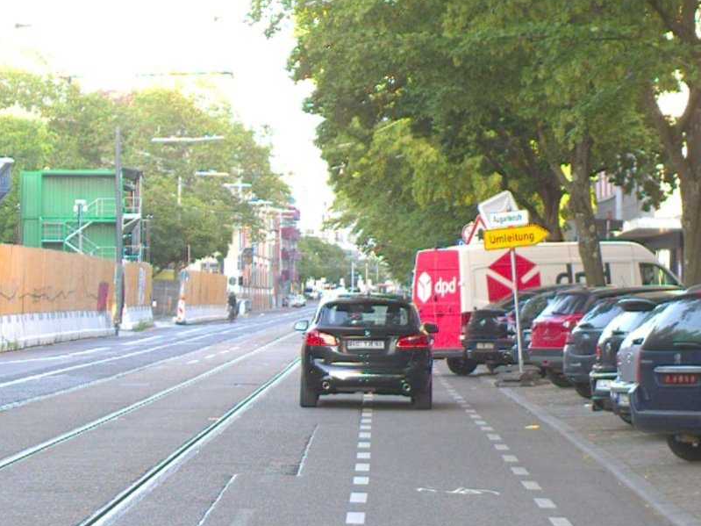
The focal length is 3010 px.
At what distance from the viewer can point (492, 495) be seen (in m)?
21.7

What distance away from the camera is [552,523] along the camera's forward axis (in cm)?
1949

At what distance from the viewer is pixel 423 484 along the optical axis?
23.0 m

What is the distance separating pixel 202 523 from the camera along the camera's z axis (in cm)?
1861

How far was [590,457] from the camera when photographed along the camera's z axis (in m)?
26.8

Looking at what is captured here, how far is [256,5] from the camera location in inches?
1808

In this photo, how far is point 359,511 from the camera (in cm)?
2008

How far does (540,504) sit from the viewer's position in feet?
69.5
